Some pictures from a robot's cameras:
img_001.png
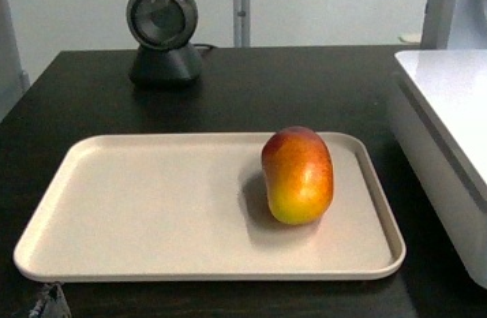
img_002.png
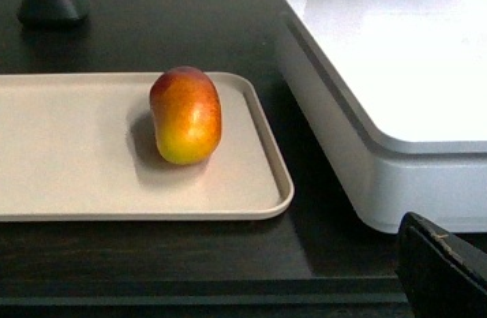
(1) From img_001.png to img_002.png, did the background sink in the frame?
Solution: No
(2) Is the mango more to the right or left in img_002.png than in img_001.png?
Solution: Left
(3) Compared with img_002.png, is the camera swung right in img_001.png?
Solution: No
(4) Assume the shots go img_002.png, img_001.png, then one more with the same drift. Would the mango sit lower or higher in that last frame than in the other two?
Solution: Lower
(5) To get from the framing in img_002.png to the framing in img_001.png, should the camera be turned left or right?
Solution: Left
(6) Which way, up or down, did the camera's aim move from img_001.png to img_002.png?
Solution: Down
